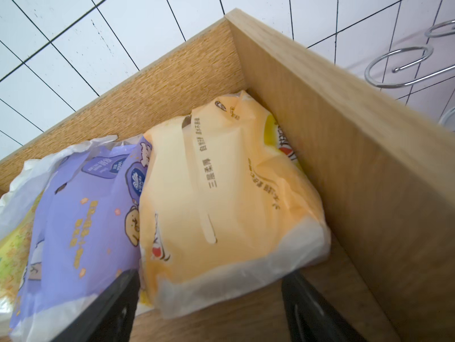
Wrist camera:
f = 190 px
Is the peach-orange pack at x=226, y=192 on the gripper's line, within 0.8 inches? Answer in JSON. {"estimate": false}
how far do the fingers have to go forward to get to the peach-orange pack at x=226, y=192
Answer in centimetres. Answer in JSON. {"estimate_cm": 2.5}
